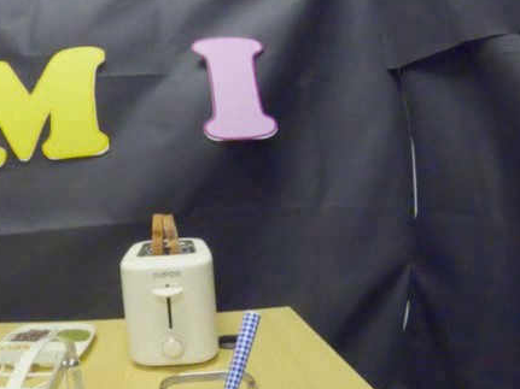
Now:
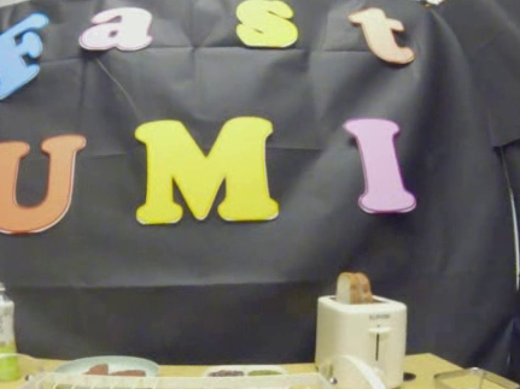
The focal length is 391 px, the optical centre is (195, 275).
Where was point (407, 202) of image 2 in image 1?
[265, 128]
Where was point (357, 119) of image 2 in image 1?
[210, 39]
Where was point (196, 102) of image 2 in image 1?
[25, 40]
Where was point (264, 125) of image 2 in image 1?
[96, 54]
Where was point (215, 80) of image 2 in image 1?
[50, 14]
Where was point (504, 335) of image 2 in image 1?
[400, 281]
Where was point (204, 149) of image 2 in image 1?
[29, 87]
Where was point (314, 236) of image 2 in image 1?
[151, 170]
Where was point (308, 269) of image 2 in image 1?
[142, 207]
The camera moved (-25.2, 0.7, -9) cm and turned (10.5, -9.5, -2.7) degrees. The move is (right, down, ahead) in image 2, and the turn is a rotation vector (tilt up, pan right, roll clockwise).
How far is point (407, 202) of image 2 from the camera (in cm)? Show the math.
Match in image 1: (265, 128)
Lens distortion: too large to triangulate
Depth by eye ≈ 91.1 cm
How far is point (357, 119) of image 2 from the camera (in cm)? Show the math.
Match in image 1: (210, 39)
Lens distortion: too large to triangulate
Depth by eye ≈ 92.5 cm
